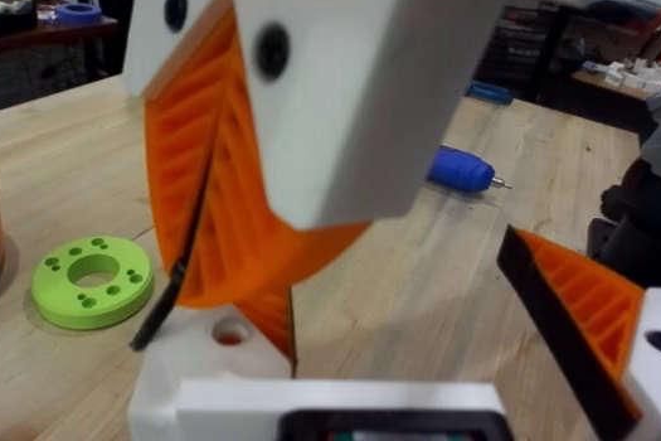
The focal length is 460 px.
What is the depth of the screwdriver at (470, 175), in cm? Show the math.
True size ≈ 4.4 cm
Edges: (465, 192), (477, 156)
Size in pixels = √((477 - 465)² + (192 - 156)²) = 38 px
Distance from the camera = focal length · true size / size in pixels = 460 · 4.4 / 38 = 53.3 cm
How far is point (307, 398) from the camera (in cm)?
8.4
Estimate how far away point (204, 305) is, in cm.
13.8
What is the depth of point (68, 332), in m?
0.325
